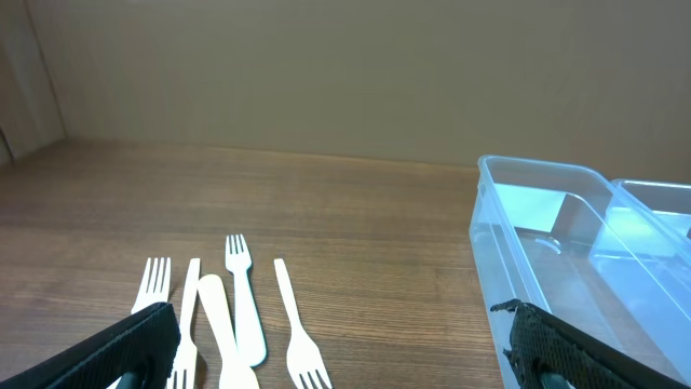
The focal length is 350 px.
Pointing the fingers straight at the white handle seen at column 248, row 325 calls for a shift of 8 centimeters to the left and 15 centimeters down.
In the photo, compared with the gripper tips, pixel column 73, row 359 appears lower.
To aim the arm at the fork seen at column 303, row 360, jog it 3 centimeters to the left and 16 centimeters down.
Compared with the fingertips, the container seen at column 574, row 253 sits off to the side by 27 centimeters to the right.
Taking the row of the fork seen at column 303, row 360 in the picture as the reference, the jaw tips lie above it.
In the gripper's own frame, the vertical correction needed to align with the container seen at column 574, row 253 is 17 centimeters down.
